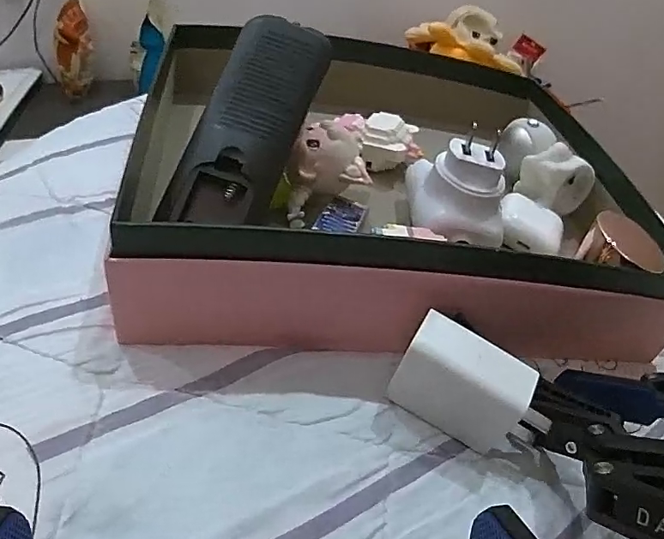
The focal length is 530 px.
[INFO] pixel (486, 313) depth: 21 centimetres
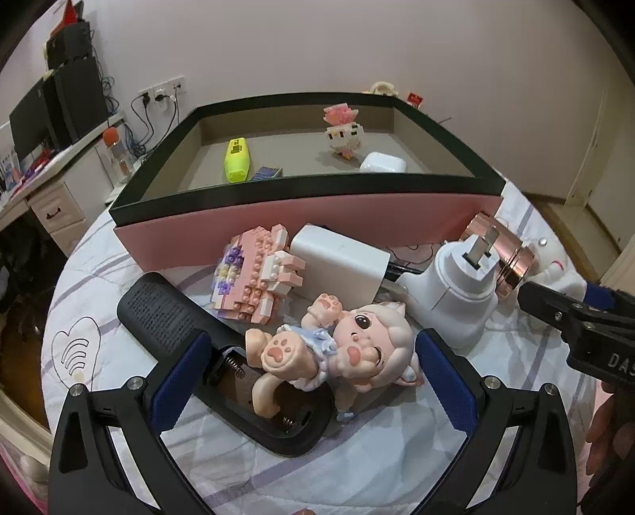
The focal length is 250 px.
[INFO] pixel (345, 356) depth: 8 centimetres
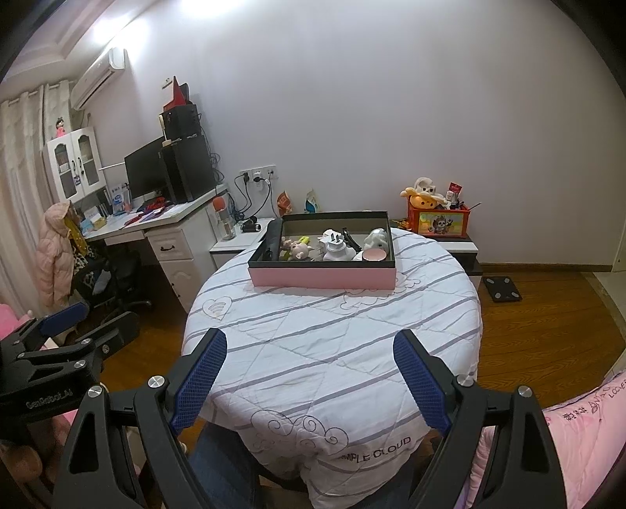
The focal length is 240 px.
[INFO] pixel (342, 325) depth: 37 centimetres
